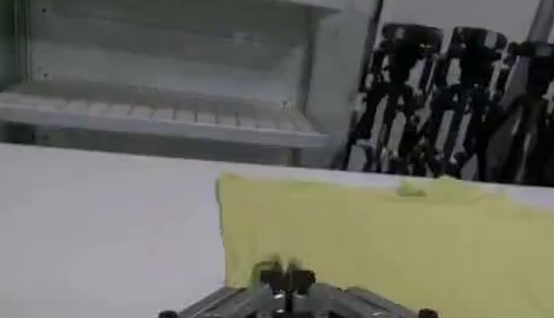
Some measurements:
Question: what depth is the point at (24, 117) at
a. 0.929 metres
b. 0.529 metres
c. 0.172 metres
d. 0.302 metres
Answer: a. 0.929 metres

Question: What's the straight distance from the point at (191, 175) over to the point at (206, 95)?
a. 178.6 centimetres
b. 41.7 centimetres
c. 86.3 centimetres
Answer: c. 86.3 centimetres

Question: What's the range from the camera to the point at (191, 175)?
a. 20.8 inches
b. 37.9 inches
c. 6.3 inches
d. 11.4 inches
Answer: a. 20.8 inches

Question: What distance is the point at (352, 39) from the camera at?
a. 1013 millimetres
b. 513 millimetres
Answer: a. 1013 millimetres

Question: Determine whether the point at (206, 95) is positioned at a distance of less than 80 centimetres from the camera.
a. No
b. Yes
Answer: a. No

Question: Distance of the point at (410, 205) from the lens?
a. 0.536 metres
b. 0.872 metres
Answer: a. 0.536 metres

